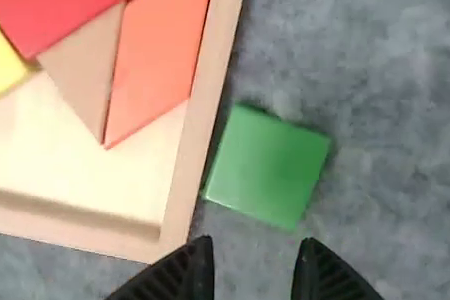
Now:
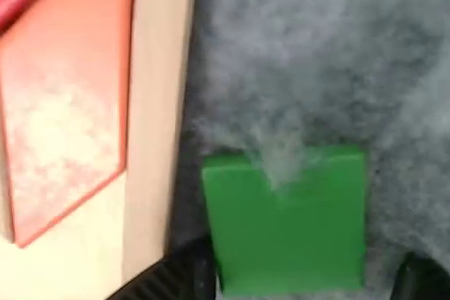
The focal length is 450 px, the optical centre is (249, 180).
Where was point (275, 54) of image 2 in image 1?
[289, 34]
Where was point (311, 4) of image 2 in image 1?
[312, 5]
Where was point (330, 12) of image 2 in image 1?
[323, 11]
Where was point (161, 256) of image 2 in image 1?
[201, 166]
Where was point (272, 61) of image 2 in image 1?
[287, 38]
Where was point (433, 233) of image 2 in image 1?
[382, 166]
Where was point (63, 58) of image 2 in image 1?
[162, 21]
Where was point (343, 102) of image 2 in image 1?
[328, 68]
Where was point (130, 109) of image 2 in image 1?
[198, 57]
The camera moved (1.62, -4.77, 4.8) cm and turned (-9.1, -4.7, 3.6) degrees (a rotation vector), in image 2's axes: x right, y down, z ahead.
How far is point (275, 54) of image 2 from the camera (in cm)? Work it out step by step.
Match in image 1: (289, 34)
Lens distortion: small
Corrected for the turn = (289, 34) rotated by (9.1, 4.7, -3.6) degrees = (318, -56)
Shift in y = -56 - 54 = -110 px
Pixels from centre = -56 - 180 = -236 px
Depth = (focal length × move down - pixels from centre × move ahead) / shift = (450 × (-4.77) - (-236) × 4.8) / (-110) = (-2146.5 - (-1132.8)) / (-110) = -1013.7 / (-110) = 9.2 cm
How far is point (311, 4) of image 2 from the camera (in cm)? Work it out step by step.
Match in image 1: (312, 5)
Lens distortion: small
Corrected for the turn = (312, 5) rotated by (9.1, 4.7, -3.6) degrees = (342, -92)
Shift in y = -92 - 4 = -96 px
Pixels from centre = -92 - 180 = -272 px
Depth = (focal length × move down - pixels from centre × move ahead) / shift = (450 × (-4.77) - (-272) × 4.8) / (-96) = (-2146.5 - (-1305.6)) / (-96) = -840.9 / (-96) = 8.8 cm
